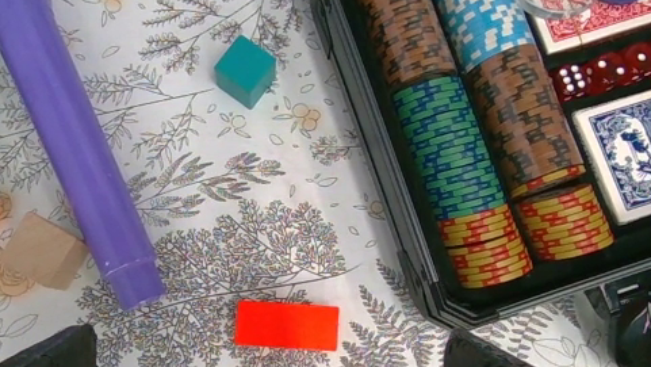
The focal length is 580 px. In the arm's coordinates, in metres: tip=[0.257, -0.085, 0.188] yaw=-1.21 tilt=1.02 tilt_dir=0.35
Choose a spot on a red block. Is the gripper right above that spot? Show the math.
Red block: pixel (276, 325)
Spot straight below the gripper: (264, 344)
Offset right in the image ≈ 0.007 m
Offset up in the image ≈ 0.009 m
Image right, in the arm's axes = (cos(yaw), sin(yaw)) = (cos(-1.21), sin(-1.21)) = (0.353, -0.936)
Image up, in the arm's axes = (-sin(yaw), cos(yaw)) = (0.936, 0.353)
Move = offset right × image right + offset up × image up = 0.007 × (0.353, -0.936) + 0.009 × (0.936, 0.353) = (0.011, -0.003) m
New position = tip + move = (0.257, -0.085) + (0.011, -0.003) = (0.268, -0.088) m
Length of the move = √(0.011² + (-0.003)²) = 0.011 m
Lined up (within 0.02 m)? 0.011 < 0.02, so yes
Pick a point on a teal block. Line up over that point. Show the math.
Teal block: pixel (244, 68)
Spot straight below the gripper: (264, 344)
Offset right in the image ≈ -0.011 m
Offset up in the image ≈ 0.149 m
Image right, in the arm's axes = (cos(yaw), sin(yaw)) = (cos(-1.21), sin(-1.21)) = (0.353, -0.936)
Image up, in the arm's axes = (-sin(yaw), cos(yaw)) = (0.936, 0.353)
Move = offset right × image right + offset up × image up = -0.011 × (0.353, -0.936) + 0.149 × (0.936, 0.353) = (0.136, 0.063) m
New position = tip + move = (0.257, -0.085) + (0.136, 0.063) = (0.393, -0.022) m
Length of the move = √(0.136² + 0.063²) = 0.150 m
Lined up before the move (within 0.02 m)? 0.150 ≥ 0.02, so no
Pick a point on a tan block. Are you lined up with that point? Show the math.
Tan block: pixel (45, 252)
Spot straight below the gripper: (264, 344)
Offset right in the image ≈ -0.113 m
Offset up in the image ≈ 0.046 m
Image right, in the arm's axes = (cos(yaw), sin(yaw)) = (cos(-1.21), sin(-1.21)) = (0.353, -0.936)
Image up, in the arm's axes = (-sin(yaw), cos(yaw)) = (0.936, 0.353)
Move = offset right × image right + offset up × image up = -0.113 × (0.353, -0.936) + 0.046 × (0.936, 0.353) = (0.003, 0.122) m
New position = tip + move = (0.257, -0.085) + (0.003, 0.122) = (0.260, 0.037) m
Length of the move = √(0.003² + 0.122²) = 0.122 m
Lined up (within 0.02 m)? 0.122 ≥ 0.02, so no
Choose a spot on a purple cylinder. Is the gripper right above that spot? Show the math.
Purple cylinder: pixel (73, 130)
Spot straight below the gripper: (264, 344)
Offset right in the image ≈ -0.100 m
Offset up in the image ≈ 0.111 m
Image right, in the arm's axes = (cos(yaw), sin(yaw)) = (cos(-1.21), sin(-1.21)) = (0.353, -0.936)
Image up, in the arm's axes = (-sin(yaw), cos(yaw)) = (0.936, 0.353)
Move = offset right × image right + offset up × image up = -0.100 × (0.353, -0.936) + 0.111 × (0.936, 0.353) = (0.069, 0.133) m
New position = tip + move = (0.257, -0.085) + (0.069, 0.133) = (0.326, 0.048) m
Length of the move = √(0.069² + 0.133²) = 0.150 m
Lined up (within 0.02 m)? 0.150 ≥ 0.02, so no
